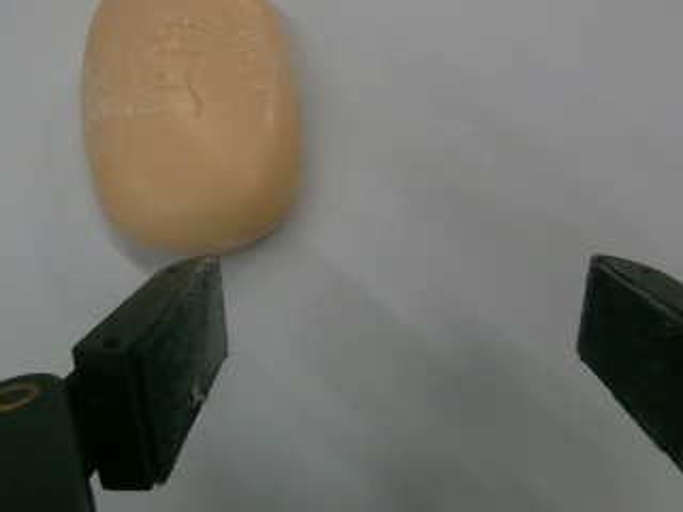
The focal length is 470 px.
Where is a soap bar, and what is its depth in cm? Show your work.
Location: (188, 97)
Opposite edges: (84, 126), (299, 126)
Span in pixels = 299 - 84 = 215 px
Actual span ≈ 5.4 cm
Depth = focal length · actual span / span in pixels = 470 · 5.4 / 215 = 11.8 cm
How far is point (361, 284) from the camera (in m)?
0.13
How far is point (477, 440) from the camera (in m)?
0.12
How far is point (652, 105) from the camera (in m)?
0.15
